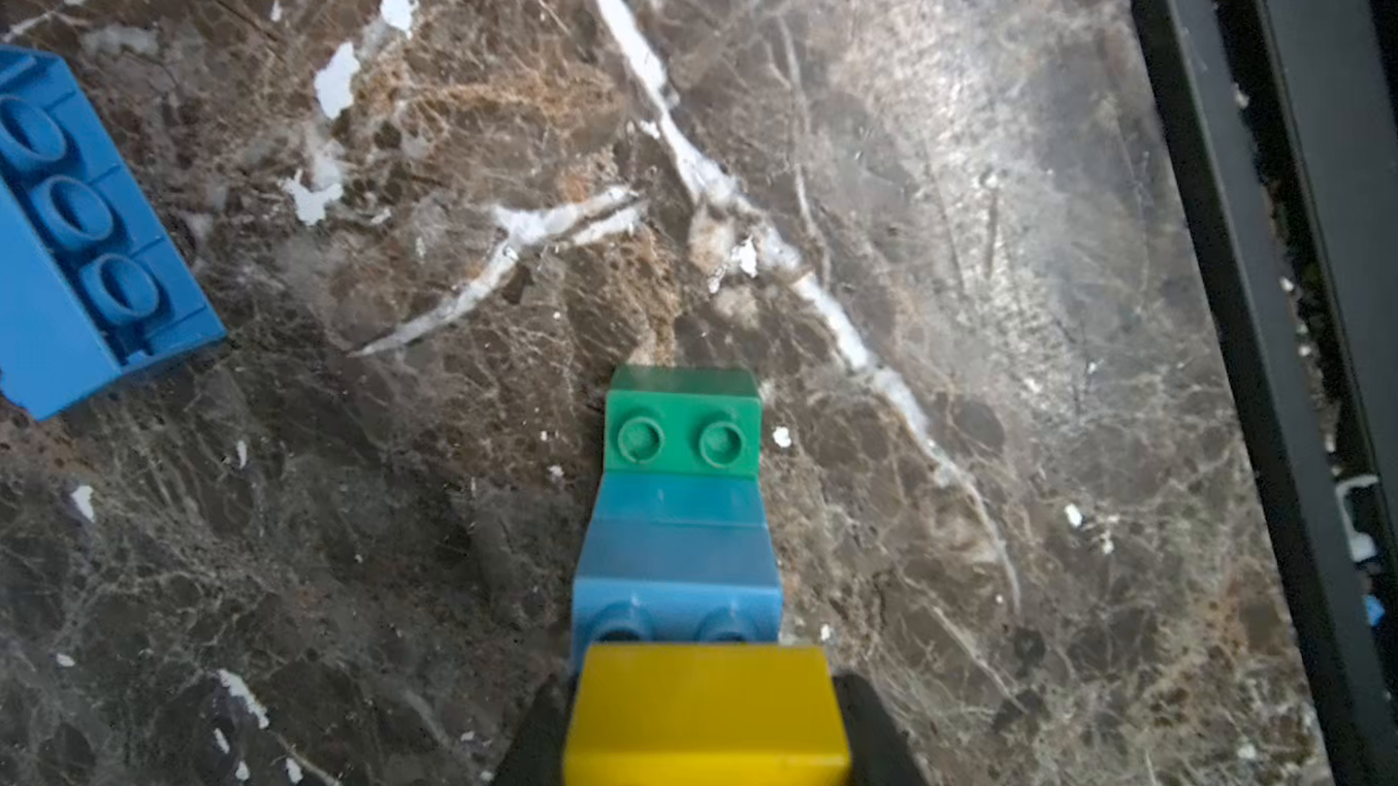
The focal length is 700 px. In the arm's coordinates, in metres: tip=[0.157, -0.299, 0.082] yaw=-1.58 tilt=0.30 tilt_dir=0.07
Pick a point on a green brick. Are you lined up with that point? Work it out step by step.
Green brick: pixel (683, 416)
Going straight down, the gripper lands at: (691, 706)
Gap right in the picture ≈ -0.002 m
Gap up in the picture ≈ 0.024 m
Picture right, in the arm's axes = (cos(yaw), sin(yaw)) = (cos(-1.58), sin(-1.58)) = (-0.009, -1.000)
Picture up, in the arm's axes = (-sin(yaw), cos(yaw)) = (1.000, -0.009)
Move = gap right * picture right + gap up * picture up = -0.002 * (-0.009, -1.000) + 0.024 * (1.000, -0.009) = (0.024, 0.002) m
New position = tip + move = (0.157, -0.299) + (0.024, 0.002) = (0.181, -0.297) m
Distance to move = sqrt(0.024^2 + 0.002^2) = 0.024 m
Lined up (within 0.02 m)? 0.024 >= 0.02, so no
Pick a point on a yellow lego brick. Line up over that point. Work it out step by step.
Yellow lego brick: pixel (704, 747)
Going straight down, the gripper lands at: (691, 706)
Gap right in the picture ≈ 0.002 m
Gap up in the picture ≈ 0.009 m, ignoring height (the point only appears below the landing spot because of the viewpoint)
Picture right, in the arm's axes = (cos(yaw), sin(yaw)) = (cos(-1.58), sin(-1.58)) = (-0.009, -1.000)
Picture up, in the arm's axes = (-sin(yaw), cos(yaw)) = (1.000, -0.009)
Move = gap right * picture right + gap up * picture up = 0.002 * (-0.009, -1.000) + 0.009 * (1.000, -0.009) = (0.009, -0.002) m
New position = tip + move = (0.157, -0.299) + (0.009, -0.002) = (0.166, -0.301) m
Distance to move = sqrt(0.009^2 + (-0.002)^2) = 0.009 m
Lined up before moving (within 0.02 m)? 0.009 < 0.02, so yes
